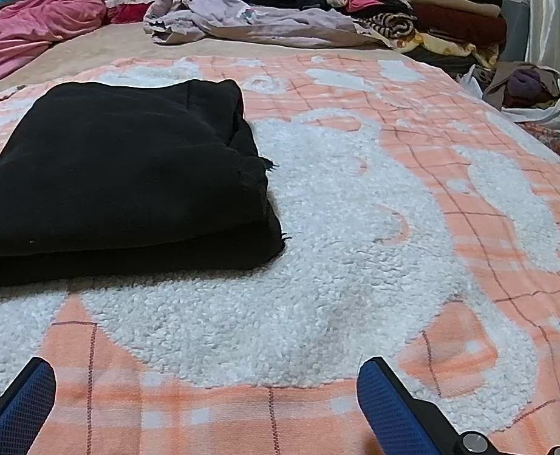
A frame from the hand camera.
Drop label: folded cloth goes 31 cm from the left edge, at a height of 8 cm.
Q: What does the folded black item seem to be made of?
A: It seems to be made of fabric.
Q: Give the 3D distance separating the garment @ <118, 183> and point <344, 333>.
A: About 13.6cm
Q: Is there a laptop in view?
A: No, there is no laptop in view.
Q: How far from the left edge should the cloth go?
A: 31 cm
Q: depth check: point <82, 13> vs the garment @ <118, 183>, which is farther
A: Point <82, 13>
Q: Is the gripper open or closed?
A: The gripper is open.
